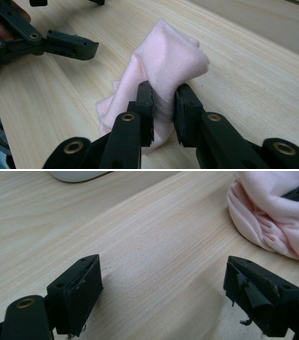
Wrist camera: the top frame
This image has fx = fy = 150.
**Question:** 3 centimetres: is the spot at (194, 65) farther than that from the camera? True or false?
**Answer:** True.

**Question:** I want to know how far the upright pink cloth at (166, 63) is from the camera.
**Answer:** Its depth is about 8.5 centimetres.

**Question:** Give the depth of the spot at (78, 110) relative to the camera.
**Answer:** The spot at (78, 110) sits about 13.9 centimetres away.

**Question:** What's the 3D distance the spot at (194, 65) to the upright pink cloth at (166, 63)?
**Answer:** Straight line: 1.5 centimetres.

